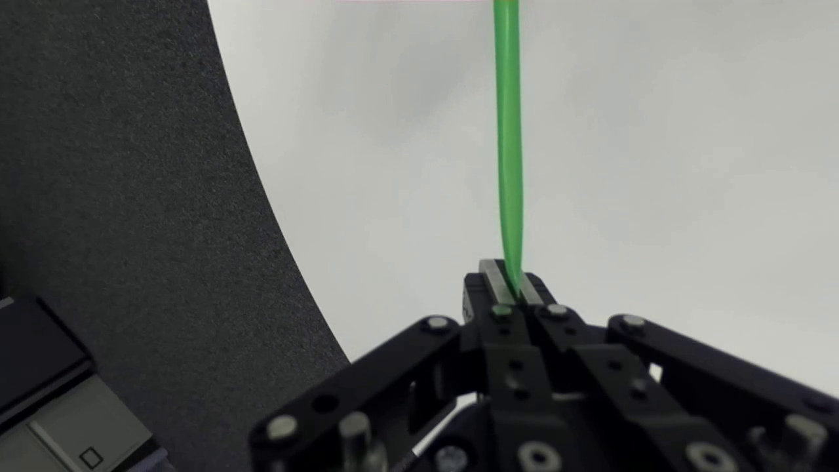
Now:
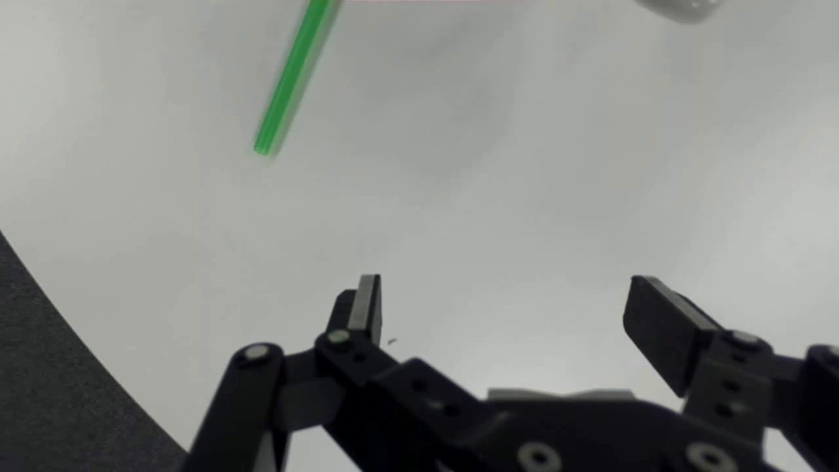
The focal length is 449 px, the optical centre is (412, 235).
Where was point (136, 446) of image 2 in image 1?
[259, 366]
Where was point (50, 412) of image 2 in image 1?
[196, 322]
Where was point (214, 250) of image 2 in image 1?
[450, 200]
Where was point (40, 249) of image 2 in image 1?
[281, 177]
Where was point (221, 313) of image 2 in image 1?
[438, 264]
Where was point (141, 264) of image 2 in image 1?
[371, 204]
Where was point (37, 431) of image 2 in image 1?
[184, 336]
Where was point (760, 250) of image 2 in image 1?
out of view
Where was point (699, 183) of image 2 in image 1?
out of view
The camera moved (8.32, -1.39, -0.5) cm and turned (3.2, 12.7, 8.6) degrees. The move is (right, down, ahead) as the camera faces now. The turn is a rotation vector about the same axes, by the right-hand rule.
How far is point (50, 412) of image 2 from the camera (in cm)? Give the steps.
Match in image 1: (196, 322)
Lens distortion: small
With the camera's turn undone = (196, 322) rotated by (-3.2, -12.7, -8.6) degrees = (73, 408)
Shift in x = 73 - 50 = 23 px
Pixels from centre = 73 - 412 = -339 px
Depth = (focal length × move right - pixels from centre × move ahead) / shift = (449 × 8.32 - (-339) × (-0.5)) / 23 = (3735.68 - 169.5) / 23 = 3566.18 / 23 = 155.1 cm
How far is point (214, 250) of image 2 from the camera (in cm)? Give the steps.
Match in image 1: (450, 200)
Lens distortion: small
With the camera's turn undone = (450, 200) rotated by (-3.2, -12.7, -8.6) degrees = (347, 227)
Shift in x = 347 - 214 = 133 px
Pixels from centre = 347 - 412 = -65 px
Depth = (focal length × move right - pixels from centre × move ahead) / shift = (449 × 8.32 - (-65) × (-0.5)) / 133 = (3735.68 - 32.5) / 133 = 3703.18 / 133 = 27.8 cm
